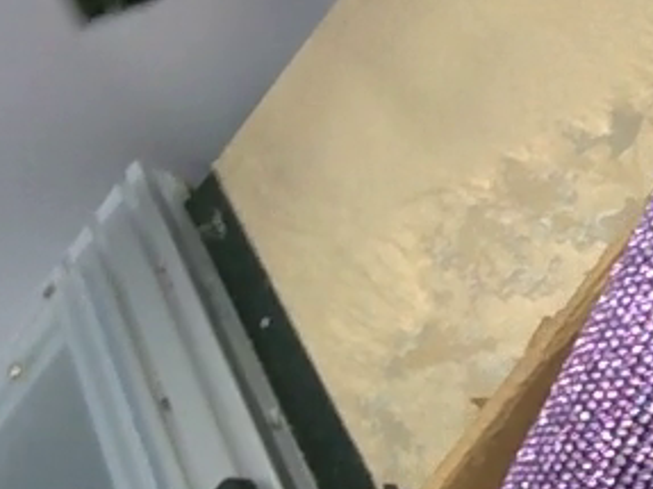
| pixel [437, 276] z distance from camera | 392 millimeters |
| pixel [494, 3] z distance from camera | 408 millimeters |
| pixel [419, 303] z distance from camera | 396 millimeters |
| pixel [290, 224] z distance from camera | 471 millimeters |
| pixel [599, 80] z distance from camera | 356 millimeters |
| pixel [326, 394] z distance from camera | 427 millimeters |
